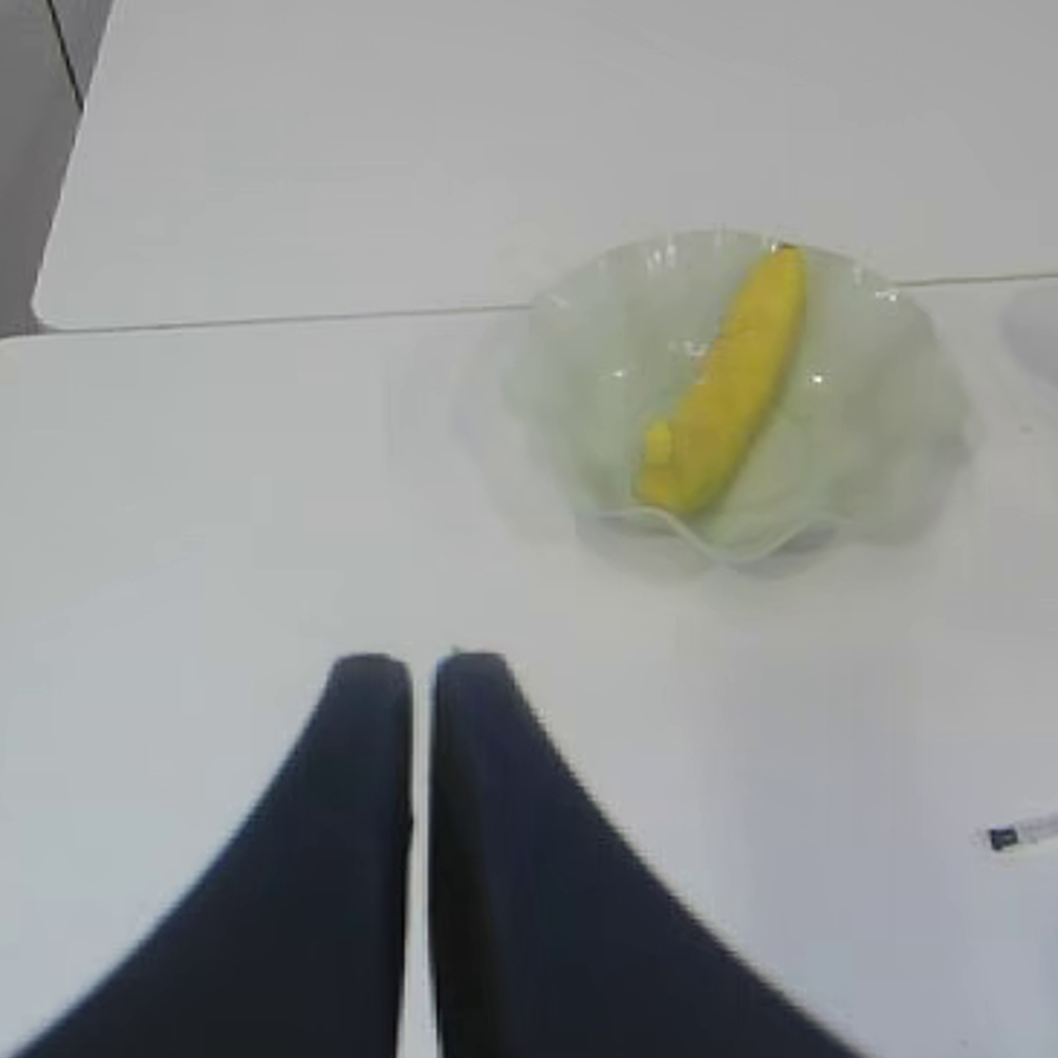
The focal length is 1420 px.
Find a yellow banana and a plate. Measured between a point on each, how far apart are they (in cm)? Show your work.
Yellow banana: at (695, 452), depth: about 66.6 cm
Plate: at (857, 446), depth: about 70.7 cm
Gap across the image: about 8.8 cm
Depth gap = 70.7 - 66.6 = 4.1 cm
Total distance = sqrt(gap across the image^2 + depth gap^2) = sqrt(8.8^2 + 4.1^2) = 9.7 cm
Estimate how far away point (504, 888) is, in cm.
8.2
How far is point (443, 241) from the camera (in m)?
0.872
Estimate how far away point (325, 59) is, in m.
1.027
